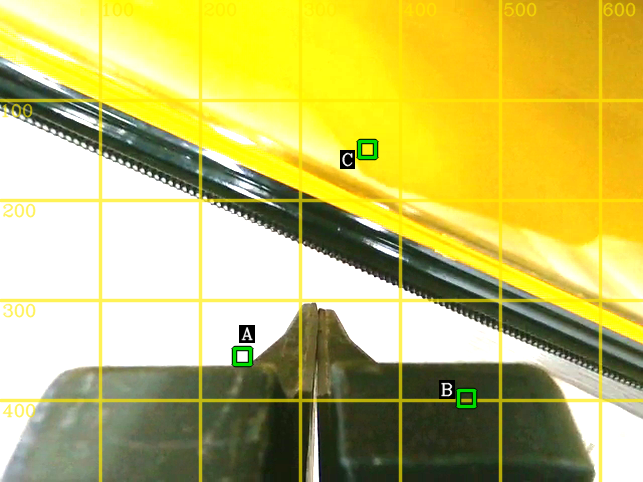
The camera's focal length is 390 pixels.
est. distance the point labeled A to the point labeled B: 21.0 centimetres
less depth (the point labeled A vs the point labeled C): The point labeled C
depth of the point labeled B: 3.9 centimetres
